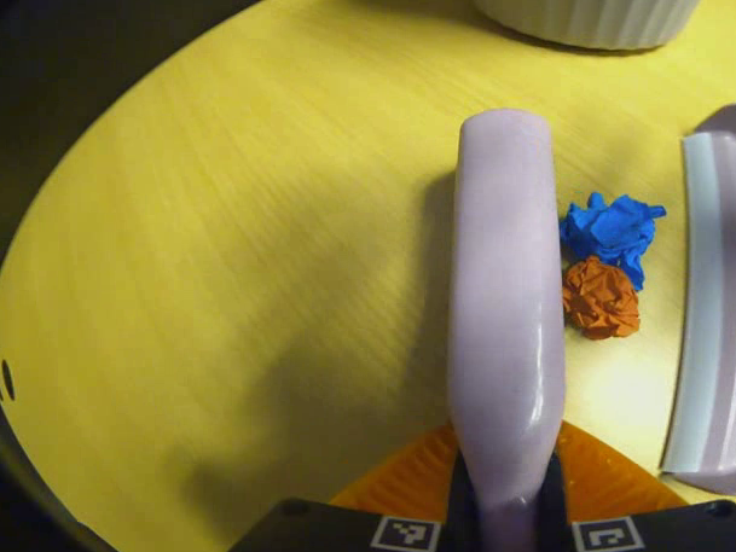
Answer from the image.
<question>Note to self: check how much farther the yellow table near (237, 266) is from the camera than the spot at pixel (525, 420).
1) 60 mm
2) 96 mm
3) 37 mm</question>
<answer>2</answer>
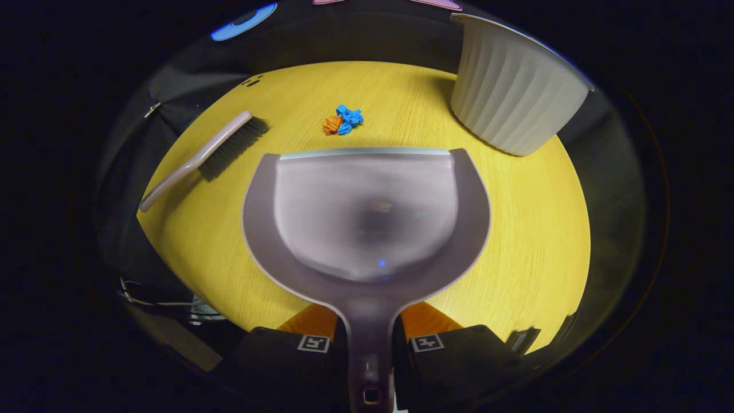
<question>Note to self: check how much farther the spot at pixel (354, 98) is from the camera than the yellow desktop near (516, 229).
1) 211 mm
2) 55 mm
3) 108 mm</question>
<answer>3</answer>
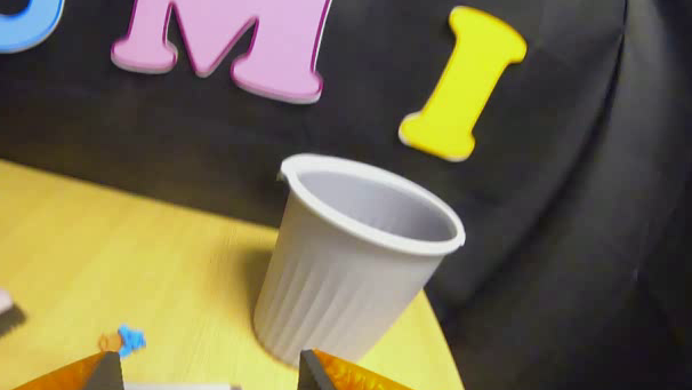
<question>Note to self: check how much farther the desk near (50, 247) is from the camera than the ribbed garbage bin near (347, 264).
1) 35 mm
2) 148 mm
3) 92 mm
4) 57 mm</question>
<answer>3</answer>
